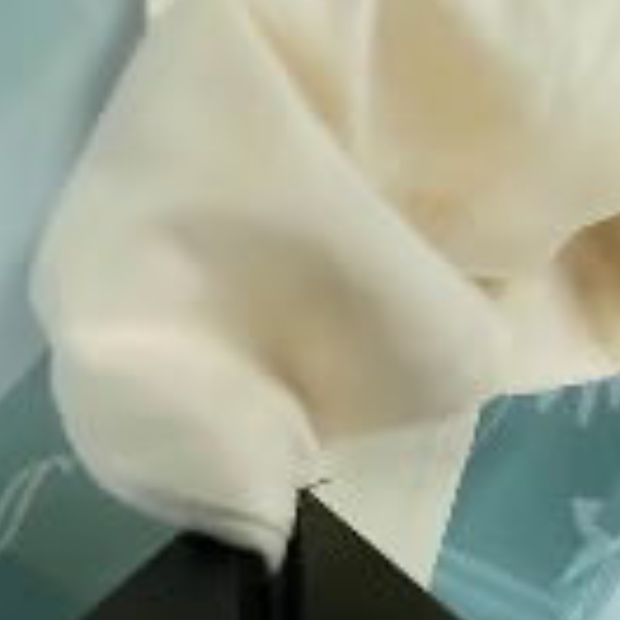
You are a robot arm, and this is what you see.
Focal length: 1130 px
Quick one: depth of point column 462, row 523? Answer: That's 32.6 cm.
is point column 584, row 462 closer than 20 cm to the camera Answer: no
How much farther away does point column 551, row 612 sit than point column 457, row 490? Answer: Depth difference is 6.6 cm.
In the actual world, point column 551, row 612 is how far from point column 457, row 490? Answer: Straight line: 9.3 cm.
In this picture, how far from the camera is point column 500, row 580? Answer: Roughly 35.1 cm.
